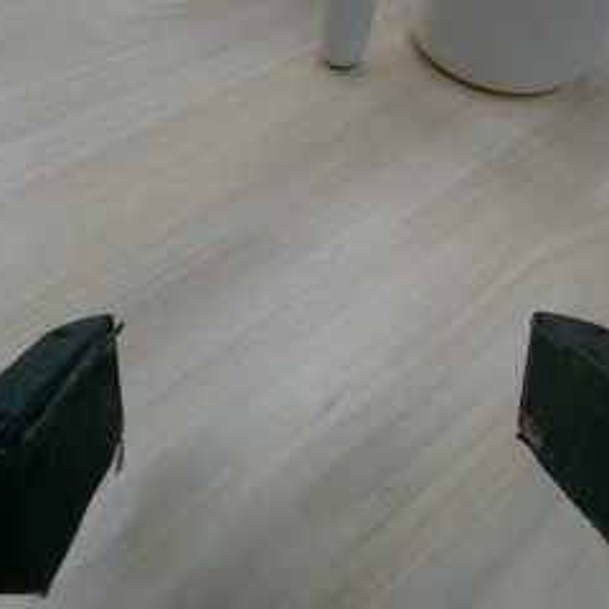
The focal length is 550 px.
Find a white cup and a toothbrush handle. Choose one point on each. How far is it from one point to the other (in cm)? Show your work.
White cup: pixel (516, 44), depth ~ 18.7 cm
Toothbrush handle: pixel (343, 57), depth ~ 20.2 cm
Gap in the image plane ~ 5.7 cm
Depth gap = 20.2 - 18.7 = 1.5 cm
Total distance = sqrt(gap in the image plane**2 + depth gap**2) = sqrt(5.7**2 + 1.5**2) = 5.9 cm
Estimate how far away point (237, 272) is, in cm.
15.4
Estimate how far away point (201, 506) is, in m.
0.120
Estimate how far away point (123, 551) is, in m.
0.114
